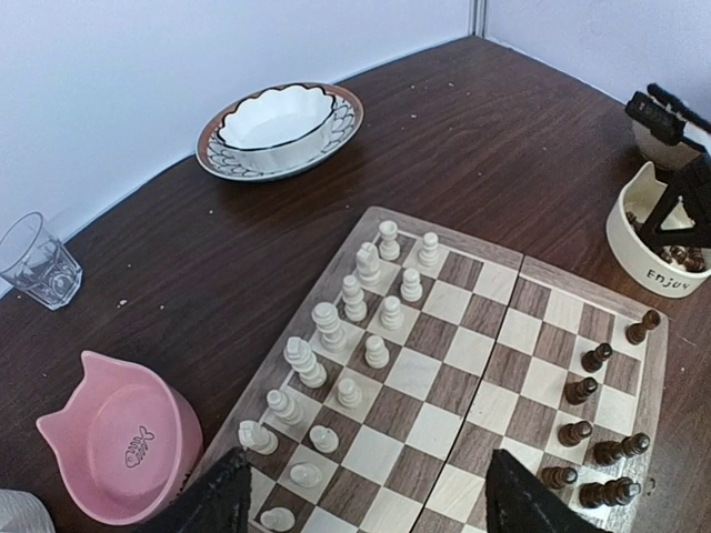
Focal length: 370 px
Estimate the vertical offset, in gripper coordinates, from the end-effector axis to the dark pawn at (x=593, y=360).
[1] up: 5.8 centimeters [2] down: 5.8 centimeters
[2]
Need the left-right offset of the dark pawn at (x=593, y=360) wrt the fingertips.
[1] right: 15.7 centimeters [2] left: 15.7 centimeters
[1]
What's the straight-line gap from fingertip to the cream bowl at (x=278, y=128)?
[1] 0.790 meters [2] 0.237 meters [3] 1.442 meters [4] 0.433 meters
[4]
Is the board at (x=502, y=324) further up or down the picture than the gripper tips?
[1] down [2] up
[2]
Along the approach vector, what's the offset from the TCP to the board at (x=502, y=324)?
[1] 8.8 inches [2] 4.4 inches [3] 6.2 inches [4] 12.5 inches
[3]
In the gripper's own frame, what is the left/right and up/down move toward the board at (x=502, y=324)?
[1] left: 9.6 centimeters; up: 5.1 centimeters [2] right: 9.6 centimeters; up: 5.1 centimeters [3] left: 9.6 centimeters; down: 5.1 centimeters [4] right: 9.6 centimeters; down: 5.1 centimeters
[4]
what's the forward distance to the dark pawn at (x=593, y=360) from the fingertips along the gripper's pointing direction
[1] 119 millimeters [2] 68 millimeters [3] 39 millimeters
[1]
